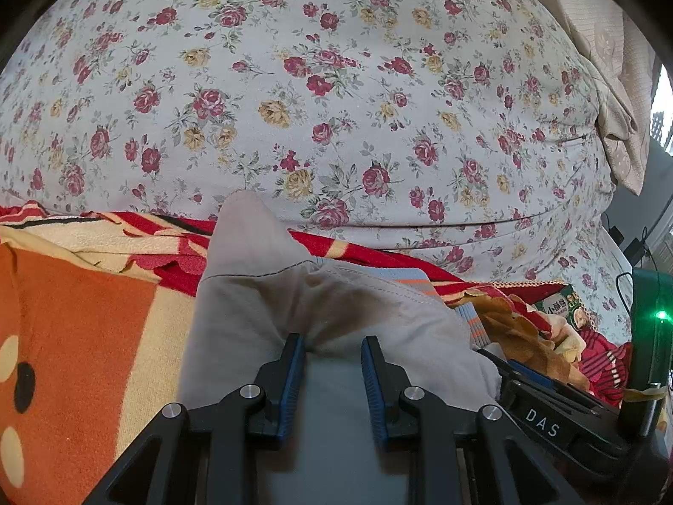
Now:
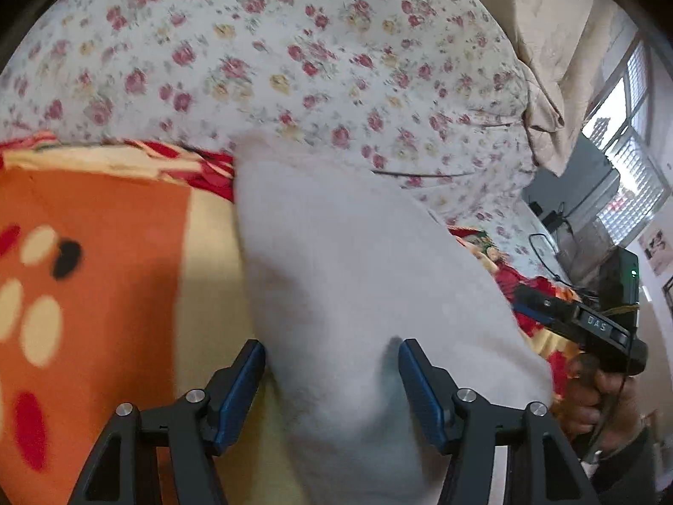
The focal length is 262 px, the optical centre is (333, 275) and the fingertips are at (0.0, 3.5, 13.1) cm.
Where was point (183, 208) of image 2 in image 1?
[144, 317]
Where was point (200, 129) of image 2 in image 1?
[178, 190]
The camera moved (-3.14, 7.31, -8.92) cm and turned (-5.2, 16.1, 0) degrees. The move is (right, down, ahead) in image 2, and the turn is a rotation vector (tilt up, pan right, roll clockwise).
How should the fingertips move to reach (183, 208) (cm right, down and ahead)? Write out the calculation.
Match in image 1: (144, 317)
Lens distortion: too large to triangulate
Depth by eye ≈ 17.9 cm
Right of the camera ≈ -12.0 cm
Down from the camera ≈ -5.4 cm
Offset = (right, down, depth) - fingertips = (-12.0, -5.4, 17.9) - (0.0, 3.5, 13.1) = (-12.0, -8.9, 4.8) cm
Between the fingers? no
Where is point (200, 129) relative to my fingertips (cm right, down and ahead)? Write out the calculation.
Match in image 1: (178, 190)
Lens distortion: large, but it has little effect on this depth
With the camera's turn undone = (178, 190) rotated by (5.2, -16.1, 0) degrees = (44, 136)
Shift in x = 44 - 200 = -156 px
Pixels from centre = 44 - 333 = -289 px
Depth = (focal length * move right - pixels from centre * move ahead) / shift = (262 * (-3.14) - (-289) * (-8.92)) / (-156) = (-822.68 - 2577.88) / (-156) = -3400.56 / (-156) = 21.8 cm
Right of the camera ≈ -14.0 cm
Down from the camera ≈ -15.5 cm
Offset = (right, down, depth) - fingertips = (-14.0, -15.5, 21.8) - (0.0, 3.5, 13.1) = (-14.0, -19.0, 8.7) cm
Between the fingers? no
